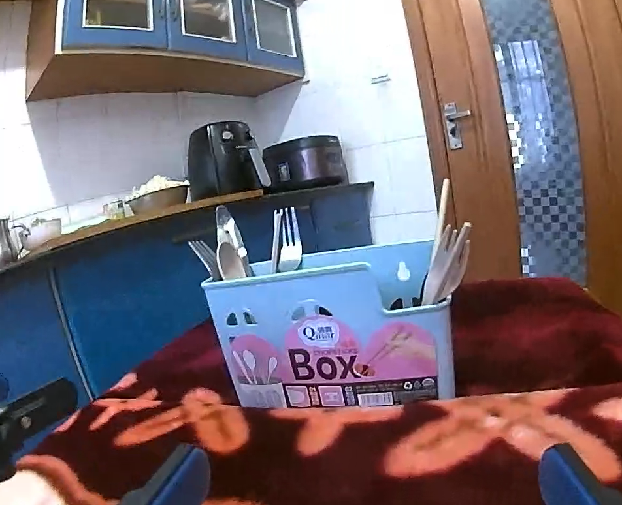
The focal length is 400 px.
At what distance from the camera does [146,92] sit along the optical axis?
1364 millimetres

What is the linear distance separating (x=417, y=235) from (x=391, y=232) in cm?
10.9

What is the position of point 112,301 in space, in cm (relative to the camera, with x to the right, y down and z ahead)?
(-40.7, 8.1, 74.1)

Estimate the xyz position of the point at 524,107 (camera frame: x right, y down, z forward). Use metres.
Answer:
(0.723, -0.556, 1.219)

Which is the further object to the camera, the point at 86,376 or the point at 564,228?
the point at 564,228

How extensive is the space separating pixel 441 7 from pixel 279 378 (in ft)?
5.066

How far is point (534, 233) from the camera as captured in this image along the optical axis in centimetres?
128.9

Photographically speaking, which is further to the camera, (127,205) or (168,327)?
(127,205)

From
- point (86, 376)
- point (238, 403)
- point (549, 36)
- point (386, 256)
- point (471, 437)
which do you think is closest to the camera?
point (471, 437)

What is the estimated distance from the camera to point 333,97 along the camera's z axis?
1634mm

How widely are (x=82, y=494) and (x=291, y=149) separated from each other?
1380mm

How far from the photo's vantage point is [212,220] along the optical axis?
3.199ft

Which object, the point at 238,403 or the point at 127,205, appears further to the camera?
the point at 127,205

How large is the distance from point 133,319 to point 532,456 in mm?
782

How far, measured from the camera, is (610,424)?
0.577ft

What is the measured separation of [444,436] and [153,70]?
1.373m

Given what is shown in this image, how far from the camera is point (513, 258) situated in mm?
1343

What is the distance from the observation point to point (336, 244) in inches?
56.28

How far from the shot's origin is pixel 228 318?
12.28 inches

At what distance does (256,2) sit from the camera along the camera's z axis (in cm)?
141.0

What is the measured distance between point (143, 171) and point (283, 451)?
1345mm

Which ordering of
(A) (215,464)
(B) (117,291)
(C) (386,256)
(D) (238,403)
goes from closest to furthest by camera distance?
(A) (215,464)
(C) (386,256)
(D) (238,403)
(B) (117,291)

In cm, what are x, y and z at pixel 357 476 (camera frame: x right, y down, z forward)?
(2.4, 12.6, 20.0)
